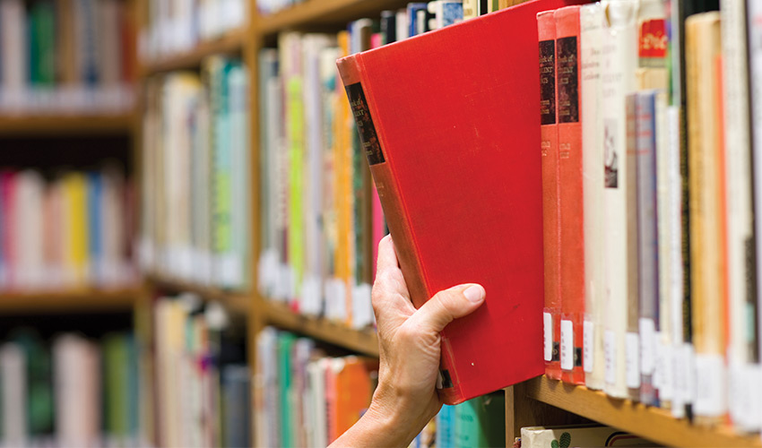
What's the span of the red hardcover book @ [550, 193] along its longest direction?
0.241 metres.
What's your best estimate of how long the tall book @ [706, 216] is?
0.239 metres.
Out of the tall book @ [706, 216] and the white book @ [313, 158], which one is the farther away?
The white book.
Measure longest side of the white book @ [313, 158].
0.239 metres.
